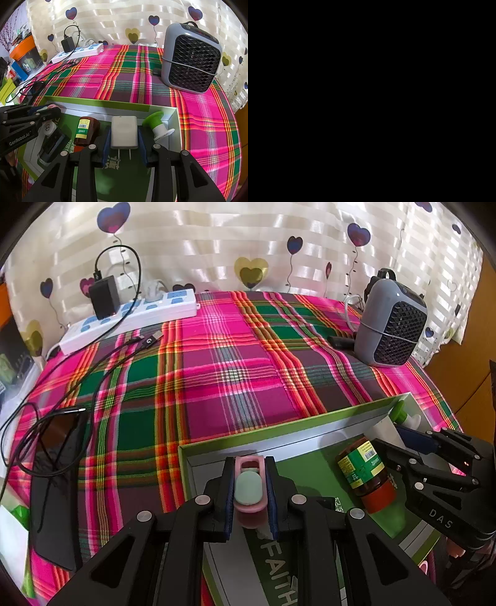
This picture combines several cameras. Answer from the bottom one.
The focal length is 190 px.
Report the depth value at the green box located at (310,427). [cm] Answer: 13.6 cm
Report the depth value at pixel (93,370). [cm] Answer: 17.8 cm
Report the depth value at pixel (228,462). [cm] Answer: 11.1 cm
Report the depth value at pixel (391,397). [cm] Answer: 15.0 cm
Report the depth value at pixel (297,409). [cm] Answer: 17.5 cm
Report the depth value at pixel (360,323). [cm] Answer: 19.9 cm
